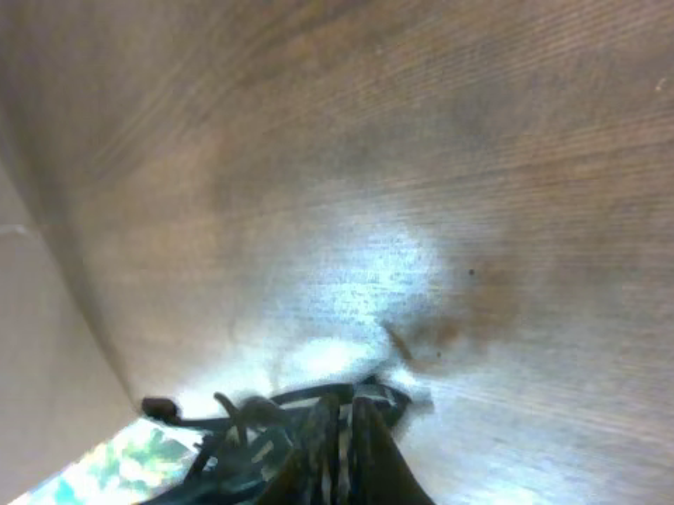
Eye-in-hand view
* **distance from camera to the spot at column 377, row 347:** 25 centimetres
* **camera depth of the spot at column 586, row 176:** 14 centimetres
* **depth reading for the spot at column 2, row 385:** 74 centimetres
